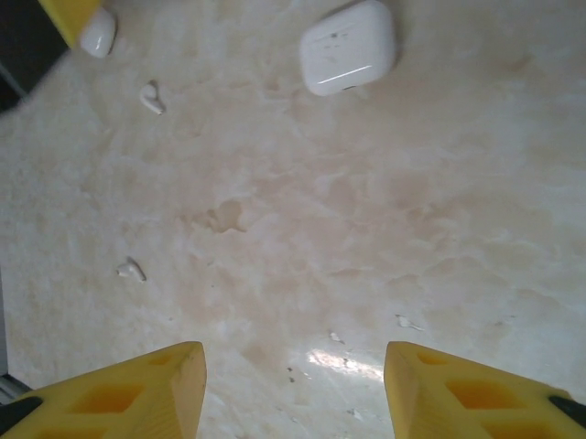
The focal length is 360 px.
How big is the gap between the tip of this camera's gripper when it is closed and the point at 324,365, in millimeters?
178

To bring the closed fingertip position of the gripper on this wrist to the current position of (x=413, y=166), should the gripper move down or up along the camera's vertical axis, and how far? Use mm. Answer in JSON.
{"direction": "up", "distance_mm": 69}

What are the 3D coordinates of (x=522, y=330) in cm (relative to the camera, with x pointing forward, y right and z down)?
(18.8, 12.1, 5.7)

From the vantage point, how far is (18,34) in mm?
173

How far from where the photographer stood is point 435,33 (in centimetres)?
20.0

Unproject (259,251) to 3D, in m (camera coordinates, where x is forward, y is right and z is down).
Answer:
(0.282, -0.026, 0.022)

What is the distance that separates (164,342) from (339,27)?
31.8 centimetres

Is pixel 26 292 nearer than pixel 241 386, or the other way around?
pixel 241 386

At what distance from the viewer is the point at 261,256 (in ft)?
0.922

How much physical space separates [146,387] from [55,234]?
49.7cm

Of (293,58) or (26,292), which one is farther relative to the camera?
(26,292)

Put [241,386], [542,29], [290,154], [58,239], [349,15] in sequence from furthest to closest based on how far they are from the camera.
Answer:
[58,239] > [241,386] > [290,154] > [349,15] > [542,29]

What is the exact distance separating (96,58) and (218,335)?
32.2cm

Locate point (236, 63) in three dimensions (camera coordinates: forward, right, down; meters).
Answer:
(0.280, -0.044, -0.125)

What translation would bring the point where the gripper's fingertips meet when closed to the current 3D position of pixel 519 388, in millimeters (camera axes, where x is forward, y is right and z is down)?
(-27, 41, -5)

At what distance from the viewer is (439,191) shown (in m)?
0.205

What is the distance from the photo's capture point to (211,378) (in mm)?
324

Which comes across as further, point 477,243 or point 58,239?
point 58,239

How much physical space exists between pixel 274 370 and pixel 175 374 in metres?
0.227

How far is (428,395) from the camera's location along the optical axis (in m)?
0.065

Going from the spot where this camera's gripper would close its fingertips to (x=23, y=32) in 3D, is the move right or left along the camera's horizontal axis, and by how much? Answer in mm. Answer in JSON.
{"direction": "left", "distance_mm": 132}

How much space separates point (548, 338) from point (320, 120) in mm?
182

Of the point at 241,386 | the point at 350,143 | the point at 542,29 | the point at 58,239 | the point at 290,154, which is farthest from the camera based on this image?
the point at 58,239

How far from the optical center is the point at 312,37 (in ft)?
0.724

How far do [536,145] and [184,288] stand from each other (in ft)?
0.951

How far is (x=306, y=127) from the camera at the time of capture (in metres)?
0.250

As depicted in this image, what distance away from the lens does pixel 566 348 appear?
0.178 m
